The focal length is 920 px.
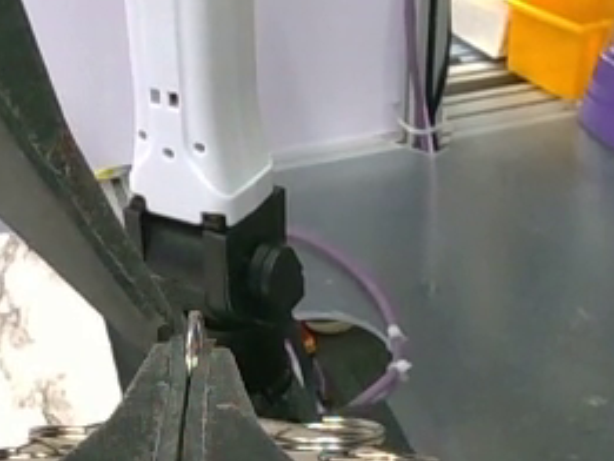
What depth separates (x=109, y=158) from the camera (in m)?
0.815

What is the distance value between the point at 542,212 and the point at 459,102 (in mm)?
216

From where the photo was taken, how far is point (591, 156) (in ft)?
2.761

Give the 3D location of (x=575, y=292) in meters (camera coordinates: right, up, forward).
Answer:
(0.188, -0.045, 0.667)

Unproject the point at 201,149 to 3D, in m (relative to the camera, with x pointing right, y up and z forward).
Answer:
(-0.053, 0.040, 0.454)

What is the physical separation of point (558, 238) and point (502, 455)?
0.800 ft

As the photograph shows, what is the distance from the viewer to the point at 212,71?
1.422ft

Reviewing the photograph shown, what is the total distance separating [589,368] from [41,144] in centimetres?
51.1

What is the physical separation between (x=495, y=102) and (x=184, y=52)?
56.7 centimetres

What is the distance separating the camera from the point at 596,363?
60.2 cm

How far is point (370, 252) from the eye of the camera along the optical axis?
0.714m

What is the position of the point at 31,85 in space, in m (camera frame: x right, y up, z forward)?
(-0.045, 0.024, 0.148)

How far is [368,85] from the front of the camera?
0.849 m

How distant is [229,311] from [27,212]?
0.327 metres

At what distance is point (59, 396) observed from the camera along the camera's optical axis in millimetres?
576

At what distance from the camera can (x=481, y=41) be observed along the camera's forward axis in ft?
3.377

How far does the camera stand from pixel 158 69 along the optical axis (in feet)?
1.435

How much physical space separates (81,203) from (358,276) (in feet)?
1.752
